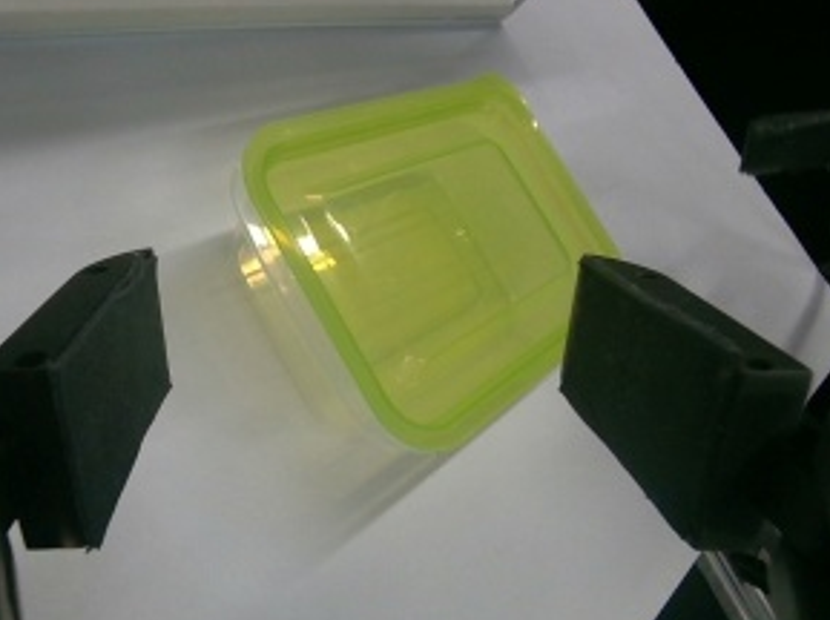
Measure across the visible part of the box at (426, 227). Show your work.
Real size ≈ 11.2 cm
Edges: (339, 109), (538, 380)
Apparent size = √((538 - 339)² + (380 - 109)²) = 336 px
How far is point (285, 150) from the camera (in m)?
0.191
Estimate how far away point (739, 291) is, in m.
0.415
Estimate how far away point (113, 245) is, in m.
0.204
